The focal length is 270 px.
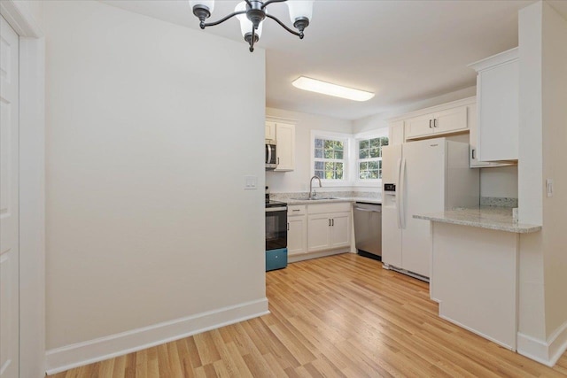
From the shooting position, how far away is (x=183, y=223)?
2.09 metres

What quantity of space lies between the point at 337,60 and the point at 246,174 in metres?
1.48

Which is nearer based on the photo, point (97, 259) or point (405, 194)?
point (97, 259)

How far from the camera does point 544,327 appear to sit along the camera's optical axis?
5.81 feet

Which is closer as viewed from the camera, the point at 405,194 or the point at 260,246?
the point at 260,246

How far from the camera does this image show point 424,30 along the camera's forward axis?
212 cm

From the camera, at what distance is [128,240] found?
1910mm

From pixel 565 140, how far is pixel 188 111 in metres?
2.91

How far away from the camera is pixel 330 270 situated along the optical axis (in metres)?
3.62

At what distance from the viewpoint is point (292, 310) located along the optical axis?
249 cm

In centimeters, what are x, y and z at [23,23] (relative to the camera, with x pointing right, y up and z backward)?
(-138, 88, -142)

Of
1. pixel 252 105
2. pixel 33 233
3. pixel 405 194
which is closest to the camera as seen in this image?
pixel 33 233

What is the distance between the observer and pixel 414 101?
3957 millimetres

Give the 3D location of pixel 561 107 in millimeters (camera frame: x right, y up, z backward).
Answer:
(2074, 609, -1986)

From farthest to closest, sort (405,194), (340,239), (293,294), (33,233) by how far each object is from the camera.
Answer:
1. (340,239)
2. (405,194)
3. (293,294)
4. (33,233)

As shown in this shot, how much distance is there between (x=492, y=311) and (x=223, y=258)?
2.12 metres

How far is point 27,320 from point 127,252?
0.60 meters

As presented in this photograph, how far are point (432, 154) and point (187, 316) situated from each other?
3.03 metres

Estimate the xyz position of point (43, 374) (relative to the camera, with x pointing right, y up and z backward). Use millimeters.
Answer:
(-1476, -1141, -1639)

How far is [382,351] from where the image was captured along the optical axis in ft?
6.13

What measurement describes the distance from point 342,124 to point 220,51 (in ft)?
10.9

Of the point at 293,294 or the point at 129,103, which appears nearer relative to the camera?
the point at 129,103

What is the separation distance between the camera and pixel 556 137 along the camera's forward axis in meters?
1.92
